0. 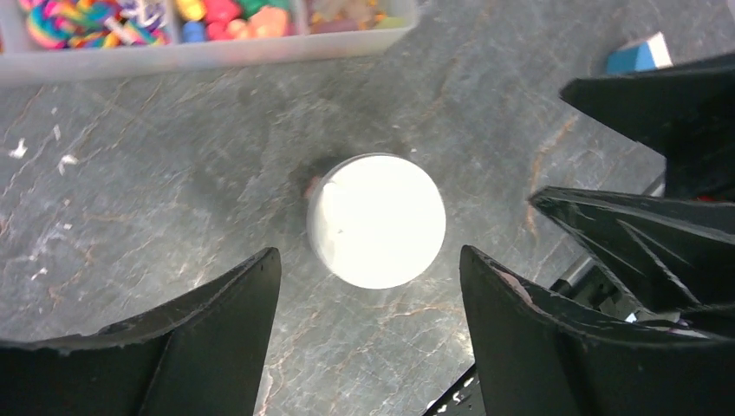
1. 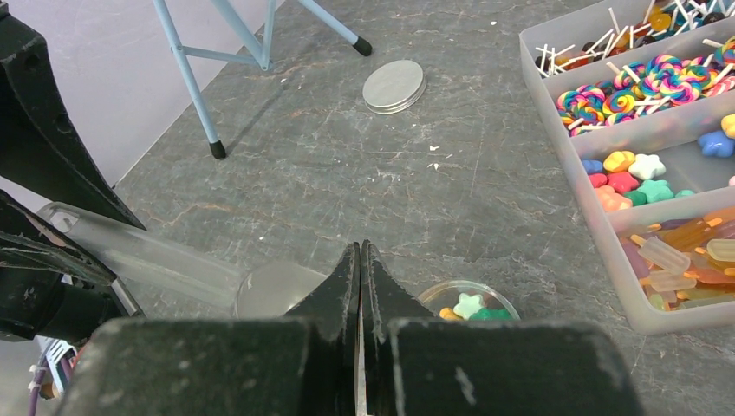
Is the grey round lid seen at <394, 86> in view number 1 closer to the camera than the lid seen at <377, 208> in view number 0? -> no
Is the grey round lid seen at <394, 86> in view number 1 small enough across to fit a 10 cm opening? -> yes
